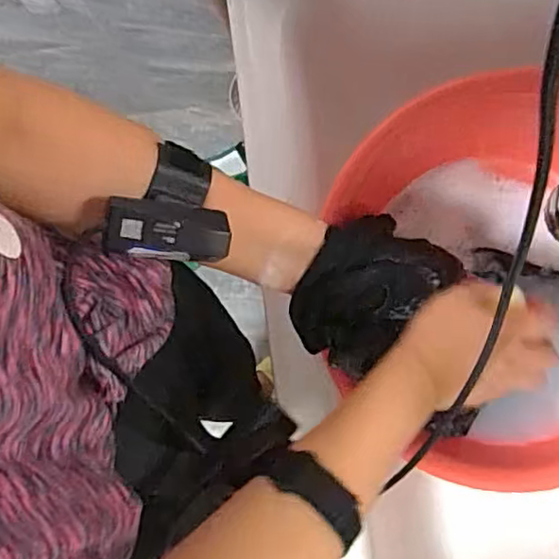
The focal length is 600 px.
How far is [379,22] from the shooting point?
64.5 cm

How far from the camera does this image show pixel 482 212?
60.0 centimetres

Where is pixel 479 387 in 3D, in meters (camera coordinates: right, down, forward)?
(0.151, 0.080, 0.432)

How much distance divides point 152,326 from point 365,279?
0.507ft

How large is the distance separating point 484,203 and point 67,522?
1.551 ft

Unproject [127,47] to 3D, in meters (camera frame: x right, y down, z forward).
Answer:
(-0.293, -0.472, 1.277)

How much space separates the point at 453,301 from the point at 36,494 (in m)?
0.280

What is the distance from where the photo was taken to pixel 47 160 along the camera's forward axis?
1.285 feet

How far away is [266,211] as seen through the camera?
0.433 meters

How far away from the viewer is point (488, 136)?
0.565m

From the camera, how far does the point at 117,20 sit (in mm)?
1206

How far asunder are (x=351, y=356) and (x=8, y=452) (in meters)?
0.237

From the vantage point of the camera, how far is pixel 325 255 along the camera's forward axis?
0.441 m

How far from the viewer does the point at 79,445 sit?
366mm

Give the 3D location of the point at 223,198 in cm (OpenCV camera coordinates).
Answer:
(-3.4, -5.6, 41.9)

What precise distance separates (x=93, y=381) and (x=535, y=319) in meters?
0.313

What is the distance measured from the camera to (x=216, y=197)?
417 millimetres

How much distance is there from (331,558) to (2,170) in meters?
0.291
